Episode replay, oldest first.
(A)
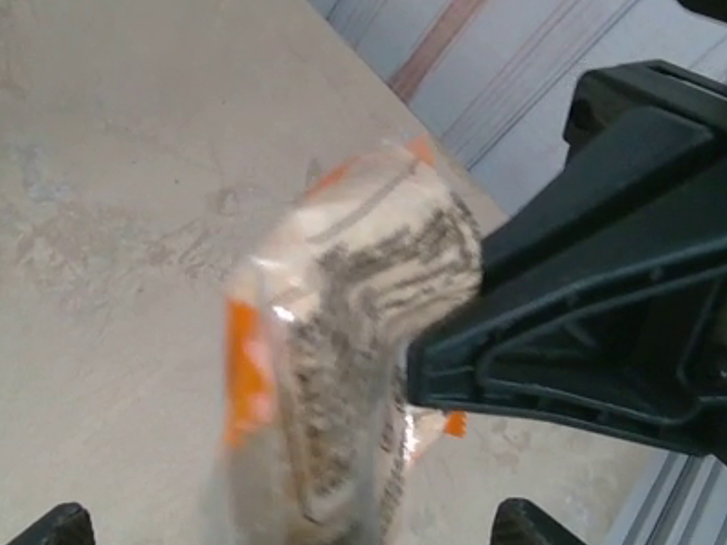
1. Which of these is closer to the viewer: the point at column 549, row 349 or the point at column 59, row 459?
Of the point at column 549, row 349 and the point at column 59, row 459, the camera is closer to the point at column 549, row 349.
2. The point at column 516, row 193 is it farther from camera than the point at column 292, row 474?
Yes
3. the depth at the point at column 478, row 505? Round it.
In camera coordinates, the point at column 478, row 505 has a depth of 21 inches.
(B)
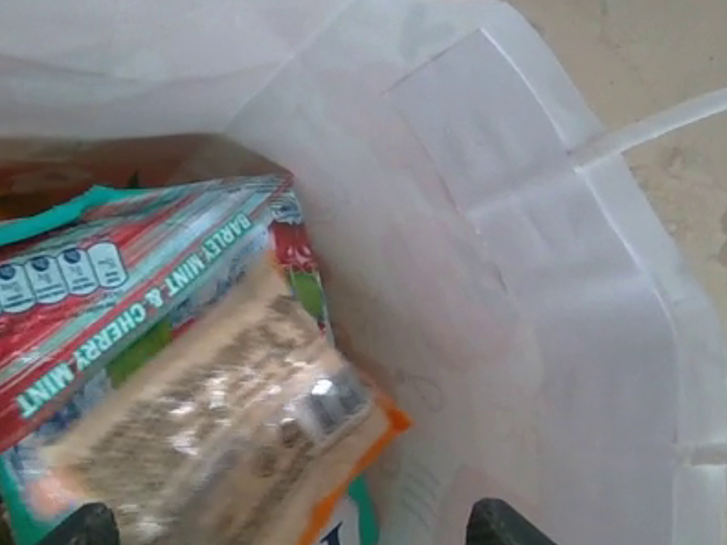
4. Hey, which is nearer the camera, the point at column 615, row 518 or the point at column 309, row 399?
In this photo, of the point at column 615, row 518 and the point at column 309, row 399, the one closer to the camera is the point at column 615, row 518.
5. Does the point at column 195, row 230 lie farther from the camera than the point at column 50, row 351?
Yes
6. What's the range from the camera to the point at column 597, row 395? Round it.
The point at column 597, row 395 has a depth from the camera of 7 inches.
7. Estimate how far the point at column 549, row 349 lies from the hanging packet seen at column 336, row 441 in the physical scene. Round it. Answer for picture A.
Going straight from the hanging packet seen at column 336, row 441 to the point at column 549, row 349 covers 2 inches.
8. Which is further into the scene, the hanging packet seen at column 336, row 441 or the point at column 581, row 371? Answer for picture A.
Of the hanging packet seen at column 336, row 441 and the point at column 581, row 371, the one farther from the camera is the point at column 581, row 371.
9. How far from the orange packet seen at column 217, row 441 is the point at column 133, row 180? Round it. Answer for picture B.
The 3D distance between the point at column 133, row 180 and the orange packet seen at column 217, row 441 comes to 6 inches.
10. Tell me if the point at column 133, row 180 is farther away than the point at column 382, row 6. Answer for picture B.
Yes
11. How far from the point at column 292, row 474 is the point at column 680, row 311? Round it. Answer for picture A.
As the crow flies, the point at column 680, row 311 to the point at column 292, row 474 is 4 inches.
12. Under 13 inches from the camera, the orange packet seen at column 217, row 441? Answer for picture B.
Yes
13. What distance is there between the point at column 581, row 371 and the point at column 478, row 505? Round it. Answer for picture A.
The point at column 581, row 371 and the point at column 478, row 505 sit about 16 inches from each other.
